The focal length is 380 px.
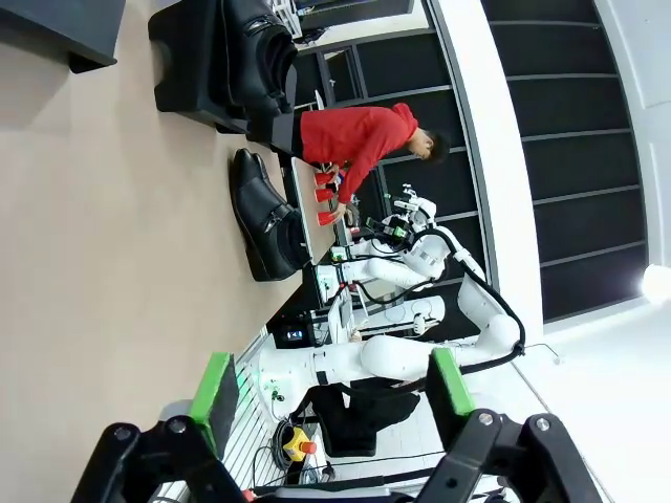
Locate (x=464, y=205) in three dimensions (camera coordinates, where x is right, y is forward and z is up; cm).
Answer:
(174.8, 488.1, 69.5)

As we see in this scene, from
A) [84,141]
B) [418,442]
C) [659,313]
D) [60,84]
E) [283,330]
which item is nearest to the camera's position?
[60,84]

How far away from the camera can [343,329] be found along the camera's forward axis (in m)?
2.535

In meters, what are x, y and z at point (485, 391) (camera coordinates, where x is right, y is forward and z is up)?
(1.701, 3.877, -1.507)

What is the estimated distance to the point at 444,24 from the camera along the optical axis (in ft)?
13.769

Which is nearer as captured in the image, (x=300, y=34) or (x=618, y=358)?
(x=618, y=358)

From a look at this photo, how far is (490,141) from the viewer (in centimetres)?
438.2

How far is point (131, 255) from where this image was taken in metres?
0.367

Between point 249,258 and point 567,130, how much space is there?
493.2 cm

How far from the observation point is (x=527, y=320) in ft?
15.379

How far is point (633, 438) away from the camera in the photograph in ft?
7.473

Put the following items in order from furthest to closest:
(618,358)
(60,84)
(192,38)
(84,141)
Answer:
(618,358), (192,38), (84,141), (60,84)

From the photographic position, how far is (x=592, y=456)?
91.47 inches

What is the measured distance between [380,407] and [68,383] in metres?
2.405

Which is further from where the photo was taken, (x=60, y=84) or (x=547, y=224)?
(x=547, y=224)

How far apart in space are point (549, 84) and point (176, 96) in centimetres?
510.0

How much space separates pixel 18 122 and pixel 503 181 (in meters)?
4.944

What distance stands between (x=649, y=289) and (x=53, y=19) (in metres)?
5.529

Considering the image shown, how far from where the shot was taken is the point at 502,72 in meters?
4.155

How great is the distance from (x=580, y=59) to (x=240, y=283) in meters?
5.435

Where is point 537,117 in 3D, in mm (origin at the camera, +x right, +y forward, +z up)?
(2592, 4170, 1790)

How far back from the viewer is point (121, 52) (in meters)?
0.366

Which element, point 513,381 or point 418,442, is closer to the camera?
point 418,442
